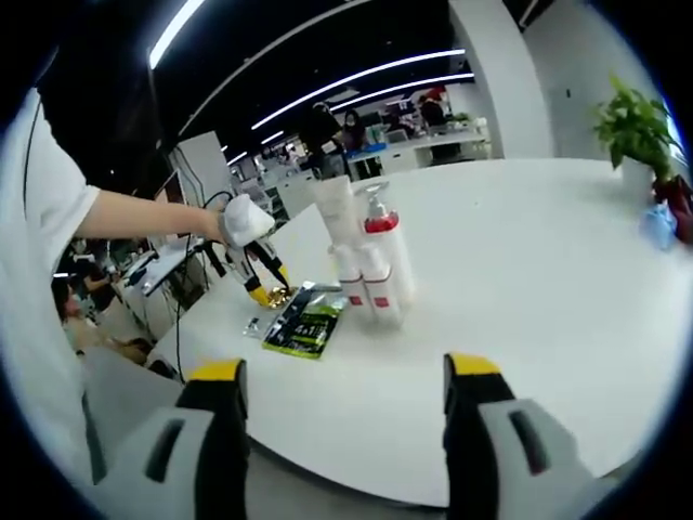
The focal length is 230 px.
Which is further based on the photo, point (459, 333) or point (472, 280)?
point (472, 280)

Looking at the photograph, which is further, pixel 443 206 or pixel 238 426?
pixel 443 206

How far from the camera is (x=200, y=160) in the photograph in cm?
360.4

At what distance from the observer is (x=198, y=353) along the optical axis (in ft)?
1.134

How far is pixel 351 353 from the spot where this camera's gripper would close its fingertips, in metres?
0.149

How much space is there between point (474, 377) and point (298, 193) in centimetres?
302.8

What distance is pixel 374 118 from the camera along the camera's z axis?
4.381 metres

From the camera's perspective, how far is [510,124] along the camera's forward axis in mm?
1615

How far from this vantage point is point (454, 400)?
0.068 metres

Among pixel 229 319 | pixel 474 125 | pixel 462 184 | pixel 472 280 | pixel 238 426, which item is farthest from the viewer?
pixel 474 125

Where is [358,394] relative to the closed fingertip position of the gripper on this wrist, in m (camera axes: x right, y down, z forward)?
(0.004, 0.089, 0.082)

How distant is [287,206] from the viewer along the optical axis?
3024 millimetres

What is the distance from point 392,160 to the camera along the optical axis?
219.6 cm

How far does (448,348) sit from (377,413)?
105 mm

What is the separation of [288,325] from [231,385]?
27.3 centimetres

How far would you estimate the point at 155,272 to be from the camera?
21.54 inches

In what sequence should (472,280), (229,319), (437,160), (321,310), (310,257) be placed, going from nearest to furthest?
(472,280), (321,310), (229,319), (310,257), (437,160)

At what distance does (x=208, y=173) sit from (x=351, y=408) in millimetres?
4850

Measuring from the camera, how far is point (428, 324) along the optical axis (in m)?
0.260

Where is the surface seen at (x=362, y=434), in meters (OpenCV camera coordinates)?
(0.017, 0.167, 0.167)

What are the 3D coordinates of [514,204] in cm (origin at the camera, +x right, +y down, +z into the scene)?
(41.5, -13.3, 42.8)

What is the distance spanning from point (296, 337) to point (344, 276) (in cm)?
13.4

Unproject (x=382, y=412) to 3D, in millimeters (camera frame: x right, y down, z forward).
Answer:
(37, 150, 183)

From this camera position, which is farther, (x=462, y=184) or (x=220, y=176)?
(x=220, y=176)

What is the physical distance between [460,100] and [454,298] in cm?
559.8

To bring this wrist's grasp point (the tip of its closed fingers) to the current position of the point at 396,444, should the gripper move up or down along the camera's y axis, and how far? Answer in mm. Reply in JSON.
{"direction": "down", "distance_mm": 110}

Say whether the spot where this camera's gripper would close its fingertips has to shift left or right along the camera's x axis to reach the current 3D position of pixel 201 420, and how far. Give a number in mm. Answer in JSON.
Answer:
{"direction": "left", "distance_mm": 60}
